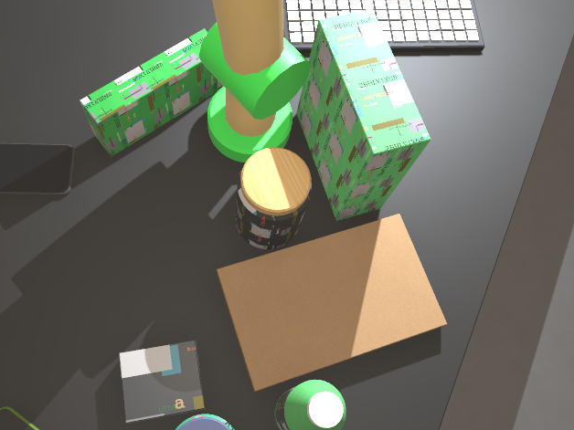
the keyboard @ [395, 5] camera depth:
87.3 centimetres
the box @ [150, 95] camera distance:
70.3 centimetres
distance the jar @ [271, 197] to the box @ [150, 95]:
21.4 centimetres
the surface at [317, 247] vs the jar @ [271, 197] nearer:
the jar @ [271, 197]
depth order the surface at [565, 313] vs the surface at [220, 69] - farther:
the surface at [565, 313]
